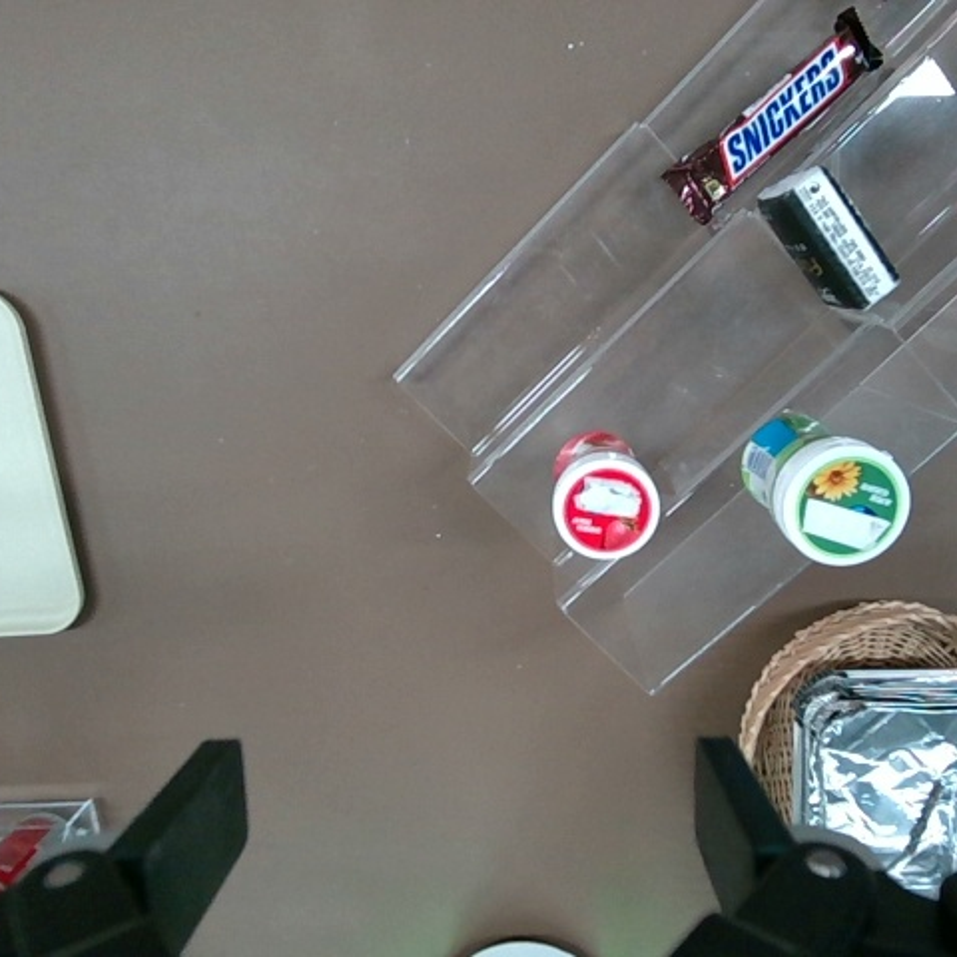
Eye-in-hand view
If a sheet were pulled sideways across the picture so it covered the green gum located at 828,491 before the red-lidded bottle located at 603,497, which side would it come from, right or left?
right

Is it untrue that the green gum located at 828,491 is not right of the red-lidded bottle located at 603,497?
yes

